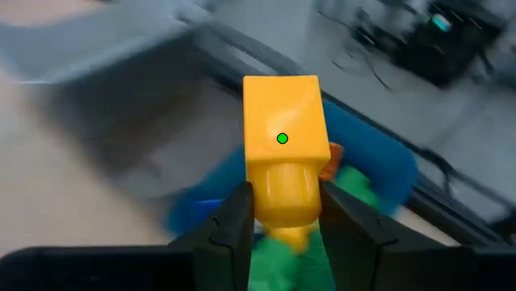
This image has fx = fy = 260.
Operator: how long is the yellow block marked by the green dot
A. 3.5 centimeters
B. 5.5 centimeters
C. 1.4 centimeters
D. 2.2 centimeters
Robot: B
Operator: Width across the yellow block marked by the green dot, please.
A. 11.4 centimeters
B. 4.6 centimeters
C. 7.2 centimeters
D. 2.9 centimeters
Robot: D
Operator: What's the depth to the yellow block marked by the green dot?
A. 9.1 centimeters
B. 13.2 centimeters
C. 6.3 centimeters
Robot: A
